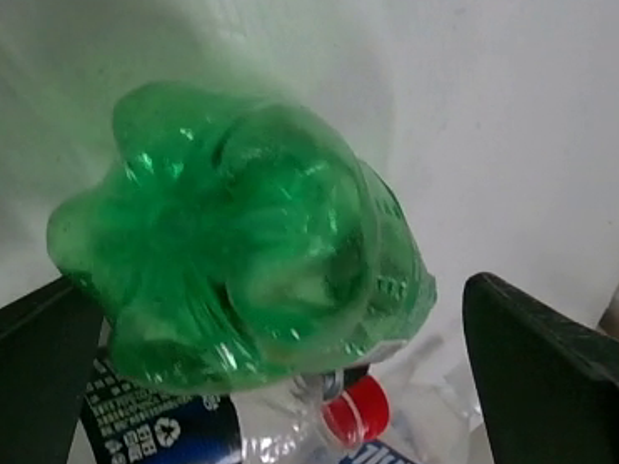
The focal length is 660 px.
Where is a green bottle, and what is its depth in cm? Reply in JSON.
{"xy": [246, 256], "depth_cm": 11.1}
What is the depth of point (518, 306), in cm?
11.6
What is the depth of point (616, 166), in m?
0.393
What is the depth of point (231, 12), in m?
0.147
